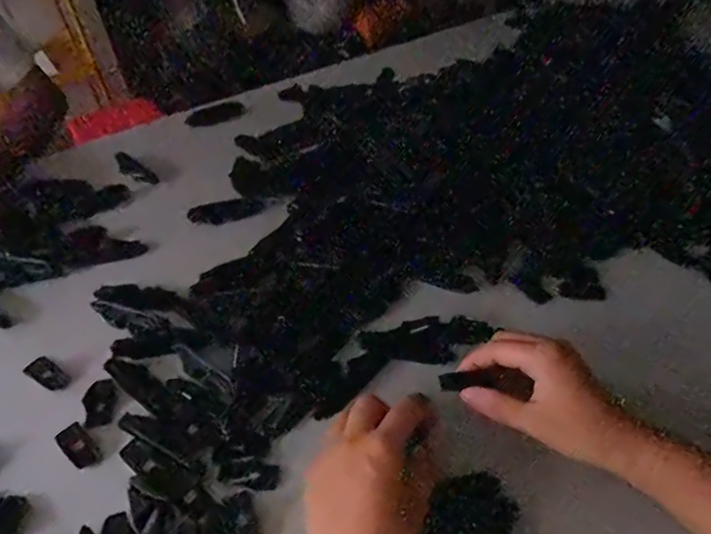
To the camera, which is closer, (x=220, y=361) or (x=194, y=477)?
(x=194, y=477)

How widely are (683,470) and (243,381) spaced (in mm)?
308

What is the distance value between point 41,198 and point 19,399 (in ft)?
0.879

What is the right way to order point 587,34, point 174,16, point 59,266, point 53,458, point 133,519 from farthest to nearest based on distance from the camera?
point 174,16 → point 59,266 → point 53,458 → point 133,519 → point 587,34

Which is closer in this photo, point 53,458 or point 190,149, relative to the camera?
point 53,458

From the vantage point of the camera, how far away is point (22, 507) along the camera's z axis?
367mm

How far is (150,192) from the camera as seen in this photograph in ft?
2.025

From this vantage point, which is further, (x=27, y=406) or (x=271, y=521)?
(x=27, y=406)

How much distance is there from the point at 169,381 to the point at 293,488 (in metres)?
0.137

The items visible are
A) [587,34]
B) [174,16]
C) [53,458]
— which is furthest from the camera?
[174,16]

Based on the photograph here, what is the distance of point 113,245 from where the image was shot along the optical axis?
557 millimetres

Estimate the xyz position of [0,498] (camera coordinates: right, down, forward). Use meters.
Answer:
(-0.246, 0.160, 0.373)

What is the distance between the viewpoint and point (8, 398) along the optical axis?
17.19 inches

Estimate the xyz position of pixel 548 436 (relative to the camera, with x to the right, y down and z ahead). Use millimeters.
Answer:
(127, 111, 342)

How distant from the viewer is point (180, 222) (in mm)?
584

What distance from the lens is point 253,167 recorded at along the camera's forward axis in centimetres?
63.9

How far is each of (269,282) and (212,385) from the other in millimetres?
109

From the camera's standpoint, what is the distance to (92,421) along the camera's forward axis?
414 mm

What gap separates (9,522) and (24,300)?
221mm

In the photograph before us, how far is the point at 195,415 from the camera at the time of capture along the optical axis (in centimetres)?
40.5

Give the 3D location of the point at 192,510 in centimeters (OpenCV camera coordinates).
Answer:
(-11.0, 16.4, 35.9)

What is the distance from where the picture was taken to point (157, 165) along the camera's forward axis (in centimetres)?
65.1

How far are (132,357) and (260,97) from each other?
0.394m
